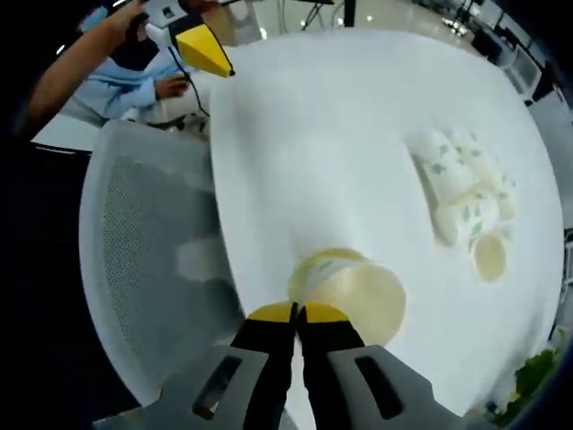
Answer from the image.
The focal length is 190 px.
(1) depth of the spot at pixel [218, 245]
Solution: Depth: 272 millimetres.
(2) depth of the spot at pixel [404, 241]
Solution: Depth: 210 millimetres.
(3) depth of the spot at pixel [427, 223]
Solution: Depth: 209 millimetres.
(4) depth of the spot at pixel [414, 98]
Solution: Depth: 235 millimetres.
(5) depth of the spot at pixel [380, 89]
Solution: Depth: 241 millimetres.
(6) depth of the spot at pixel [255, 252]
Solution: Depth: 226 millimetres.
